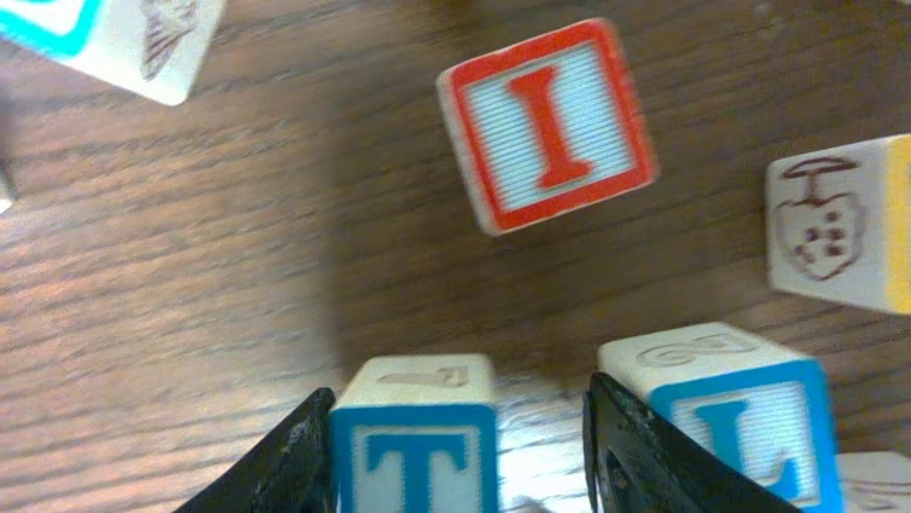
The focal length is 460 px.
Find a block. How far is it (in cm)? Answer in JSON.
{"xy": [538, 106], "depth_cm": 7.7}
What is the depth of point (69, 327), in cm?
11.4
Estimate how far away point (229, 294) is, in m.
0.112
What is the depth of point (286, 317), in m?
0.112
